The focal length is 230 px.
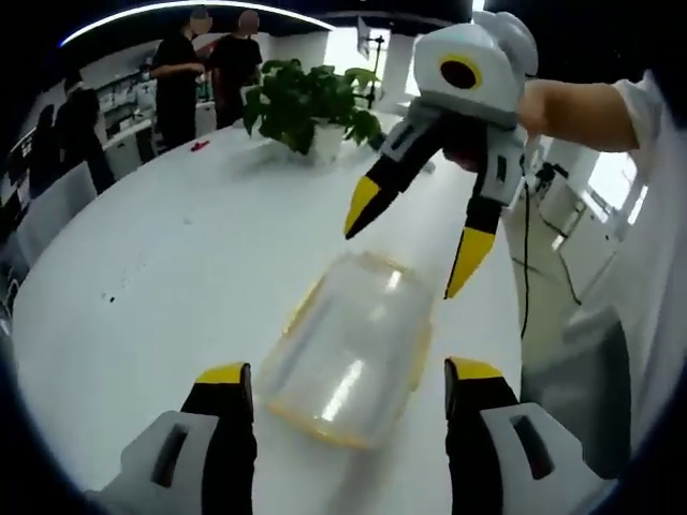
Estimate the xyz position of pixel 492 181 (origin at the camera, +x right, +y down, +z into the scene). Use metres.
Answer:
(0.092, -0.050, 0.120)

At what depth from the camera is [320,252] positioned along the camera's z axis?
342mm

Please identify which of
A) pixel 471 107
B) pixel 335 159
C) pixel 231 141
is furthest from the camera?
pixel 231 141

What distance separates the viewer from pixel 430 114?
14.3cm

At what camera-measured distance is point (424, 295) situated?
30.9cm

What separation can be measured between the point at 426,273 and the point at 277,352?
0.243 m

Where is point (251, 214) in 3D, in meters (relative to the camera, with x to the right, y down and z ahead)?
(-0.181, -0.082, 0.388)

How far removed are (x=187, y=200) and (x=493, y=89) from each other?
0.553 m

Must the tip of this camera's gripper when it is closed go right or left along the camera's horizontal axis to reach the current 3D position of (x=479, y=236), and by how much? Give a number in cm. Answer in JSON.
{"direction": "right", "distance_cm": 8.1}

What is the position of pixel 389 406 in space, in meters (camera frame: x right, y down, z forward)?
(0.041, 0.153, 0.198)

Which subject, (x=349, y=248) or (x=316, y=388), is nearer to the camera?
(x=316, y=388)

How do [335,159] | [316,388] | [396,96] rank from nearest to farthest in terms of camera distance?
[316,388]
[335,159]
[396,96]

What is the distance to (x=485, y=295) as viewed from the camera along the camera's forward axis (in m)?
0.321

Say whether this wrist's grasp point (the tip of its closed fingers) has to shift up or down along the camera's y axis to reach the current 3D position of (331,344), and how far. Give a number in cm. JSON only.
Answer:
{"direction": "down", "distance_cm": 4.6}

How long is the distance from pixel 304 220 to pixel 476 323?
0.326 meters

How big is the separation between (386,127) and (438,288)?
98.5cm

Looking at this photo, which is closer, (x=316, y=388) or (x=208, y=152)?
(x=316, y=388)

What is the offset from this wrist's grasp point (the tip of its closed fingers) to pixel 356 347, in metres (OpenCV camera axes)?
(0.011, 0.049, 0.119)

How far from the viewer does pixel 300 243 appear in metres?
0.351

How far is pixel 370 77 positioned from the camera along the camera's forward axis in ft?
1.533

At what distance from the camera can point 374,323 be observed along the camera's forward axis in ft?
0.882

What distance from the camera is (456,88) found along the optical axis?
0.104 m

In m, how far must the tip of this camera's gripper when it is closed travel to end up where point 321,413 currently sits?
0.122

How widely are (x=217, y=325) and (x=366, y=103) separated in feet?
7.280

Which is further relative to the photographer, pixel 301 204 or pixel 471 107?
pixel 301 204

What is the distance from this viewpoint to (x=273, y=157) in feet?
1.925

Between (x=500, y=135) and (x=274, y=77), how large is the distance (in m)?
0.501
